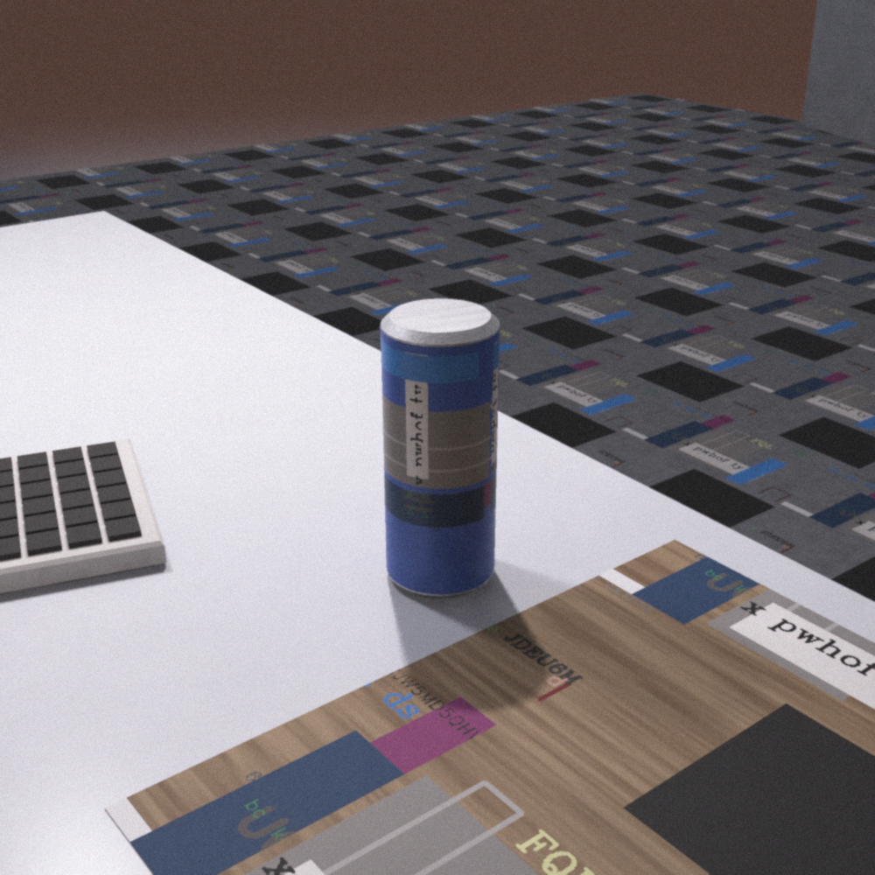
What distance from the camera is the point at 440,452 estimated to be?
513mm

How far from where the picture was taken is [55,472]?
64.0cm

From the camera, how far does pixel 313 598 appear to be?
550 mm

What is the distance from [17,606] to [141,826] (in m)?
0.17

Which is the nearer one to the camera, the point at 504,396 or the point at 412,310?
the point at 412,310

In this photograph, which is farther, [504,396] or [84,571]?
[504,396]

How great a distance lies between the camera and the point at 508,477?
2.178 feet

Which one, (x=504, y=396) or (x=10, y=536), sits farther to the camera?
(x=504, y=396)

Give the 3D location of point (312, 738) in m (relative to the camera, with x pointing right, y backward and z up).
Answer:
(-0.049, -0.458, -0.119)

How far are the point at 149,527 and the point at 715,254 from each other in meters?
3.12

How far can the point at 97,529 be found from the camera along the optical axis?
576 millimetres

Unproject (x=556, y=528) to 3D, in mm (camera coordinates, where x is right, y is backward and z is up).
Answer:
(63, -611, -48)

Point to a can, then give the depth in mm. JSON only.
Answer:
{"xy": [440, 444], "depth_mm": 511}

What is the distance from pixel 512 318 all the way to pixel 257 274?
31.65 inches

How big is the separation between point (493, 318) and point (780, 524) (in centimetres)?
160.4

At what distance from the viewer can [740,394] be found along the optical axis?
2.52 m

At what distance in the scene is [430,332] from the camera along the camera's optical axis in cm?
49.3

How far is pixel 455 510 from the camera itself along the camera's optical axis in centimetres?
52.6
